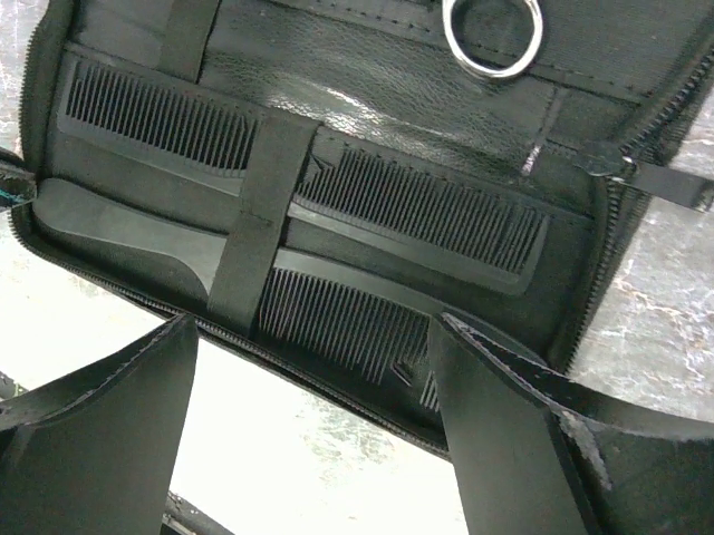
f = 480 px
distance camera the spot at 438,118 Depth: 0.149m.
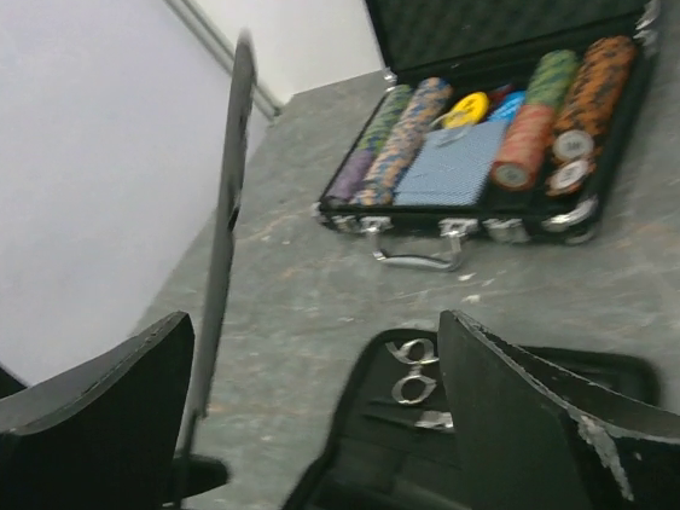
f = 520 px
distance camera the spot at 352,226 Depth: 0.537m.
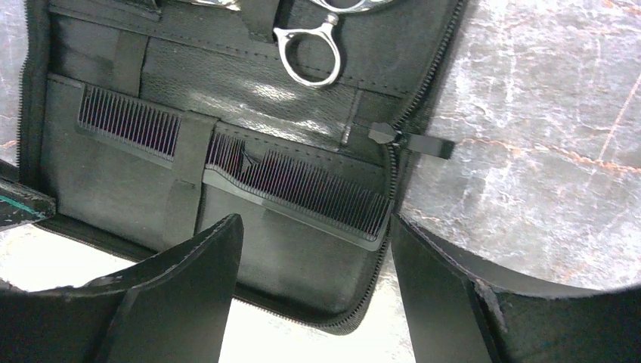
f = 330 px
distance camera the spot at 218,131 Depth: 0.165m.
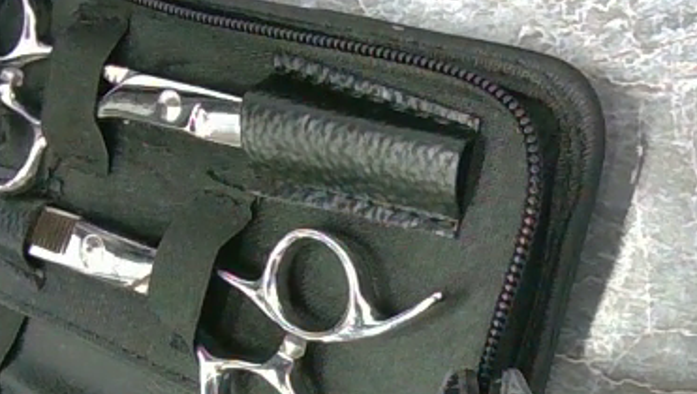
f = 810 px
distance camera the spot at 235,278 Depth: 0.184m.
